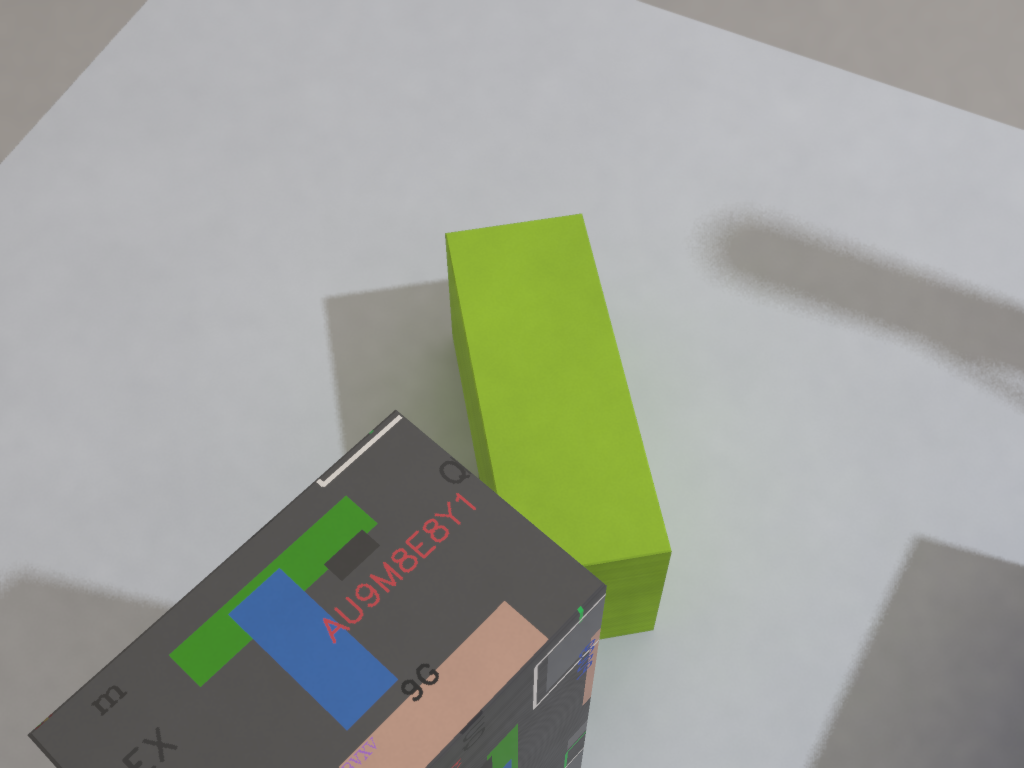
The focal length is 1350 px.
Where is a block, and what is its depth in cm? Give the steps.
Pixel: (557, 405)
Edges: (498, 225), (608, 637)
Apparent size = sqrt((608 - 498)**2 + (637 - 225)**2) = 426 px
Actual size ~ 14.0 cm
Distance = focal length * actual size / apparent size = 1350 * 14.0 / 426 = 44.4 cm
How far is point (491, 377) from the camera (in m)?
0.421
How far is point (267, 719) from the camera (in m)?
0.260
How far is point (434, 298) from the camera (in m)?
0.513
